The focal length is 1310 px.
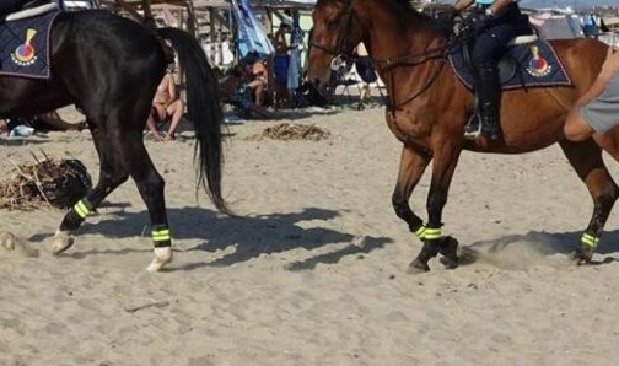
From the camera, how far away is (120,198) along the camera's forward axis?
13192 mm

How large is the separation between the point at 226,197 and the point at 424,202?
2.08 metres

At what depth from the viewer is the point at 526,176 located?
54.9 ft

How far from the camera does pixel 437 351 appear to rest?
773 cm

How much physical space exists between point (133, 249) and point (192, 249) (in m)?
0.49

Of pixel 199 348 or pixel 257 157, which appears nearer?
pixel 199 348

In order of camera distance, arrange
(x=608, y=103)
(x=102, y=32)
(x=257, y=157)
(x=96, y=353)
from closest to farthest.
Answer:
(x=608, y=103)
(x=96, y=353)
(x=102, y=32)
(x=257, y=157)

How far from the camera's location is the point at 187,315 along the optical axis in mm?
8214

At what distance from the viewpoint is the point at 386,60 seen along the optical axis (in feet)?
32.8

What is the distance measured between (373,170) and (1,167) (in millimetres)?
4773

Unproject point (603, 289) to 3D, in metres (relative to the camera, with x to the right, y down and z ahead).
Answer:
(2.13, 0.77, 9.71)

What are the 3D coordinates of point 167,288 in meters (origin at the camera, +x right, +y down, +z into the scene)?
(-0.97, 0.72, 8.96)

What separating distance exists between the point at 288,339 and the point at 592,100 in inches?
130

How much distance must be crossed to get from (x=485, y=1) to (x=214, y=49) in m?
25.3

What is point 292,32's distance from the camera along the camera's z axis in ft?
92.6

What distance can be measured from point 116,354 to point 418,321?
2.16 meters

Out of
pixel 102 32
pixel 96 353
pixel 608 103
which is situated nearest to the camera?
pixel 608 103

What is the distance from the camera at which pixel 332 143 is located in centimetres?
2063

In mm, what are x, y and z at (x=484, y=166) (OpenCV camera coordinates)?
(2321, -225, 17609)

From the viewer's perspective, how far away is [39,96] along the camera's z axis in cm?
974

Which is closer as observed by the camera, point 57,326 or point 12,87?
point 57,326

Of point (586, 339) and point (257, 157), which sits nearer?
point (586, 339)

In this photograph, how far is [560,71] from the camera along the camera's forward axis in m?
10.1
